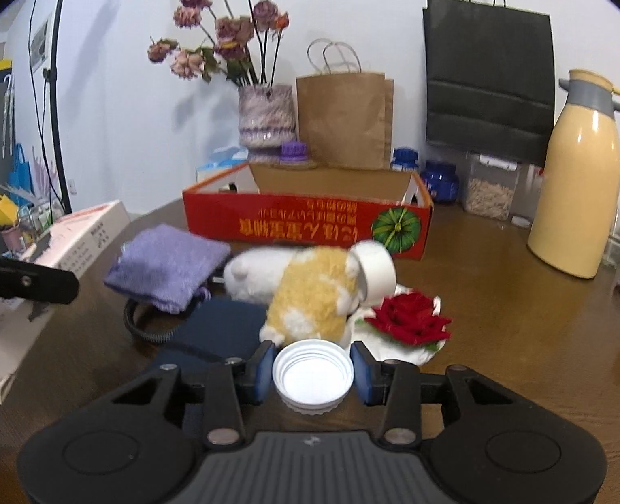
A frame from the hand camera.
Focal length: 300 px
From the camera's viewpoint, the closer of pixel (x=375, y=211) and pixel (x=231, y=393) is pixel (x=231, y=393).
From the camera's viewpoint, the closer of pixel (x=167, y=165) and pixel (x=57, y=281) is pixel (x=57, y=281).
From the camera's viewpoint, the closer of pixel (x=182, y=250) and pixel (x=399, y=122) is pixel (x=182, y=250).
